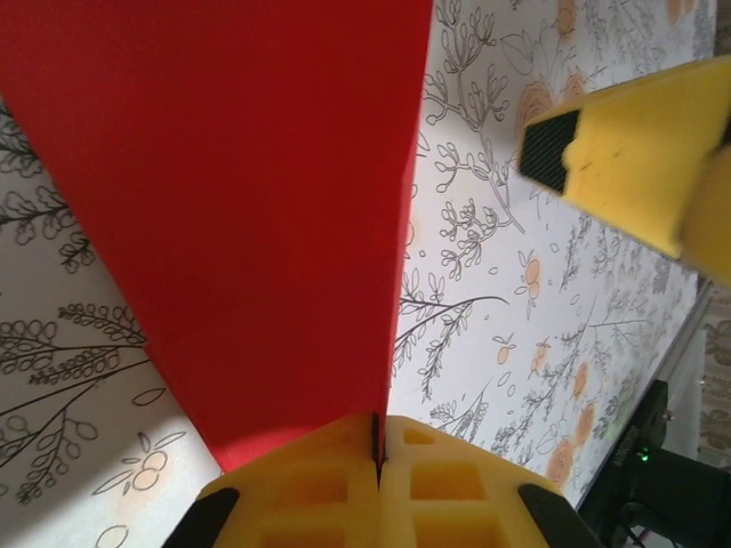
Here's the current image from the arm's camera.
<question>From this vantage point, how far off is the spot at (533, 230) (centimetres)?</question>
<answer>~20.7 centimetres</answer>
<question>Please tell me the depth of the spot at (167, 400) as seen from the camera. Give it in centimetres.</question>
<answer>~9.8 centimetres</answer>
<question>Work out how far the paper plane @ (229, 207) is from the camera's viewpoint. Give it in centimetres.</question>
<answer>~9.3 centimetres</answer>
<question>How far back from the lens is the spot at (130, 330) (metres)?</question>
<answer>~0.091 metres</answer>
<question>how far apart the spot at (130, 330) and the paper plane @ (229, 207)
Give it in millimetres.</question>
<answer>~32 millimetres</answer>
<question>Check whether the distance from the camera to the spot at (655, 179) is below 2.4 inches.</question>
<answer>no</answer>
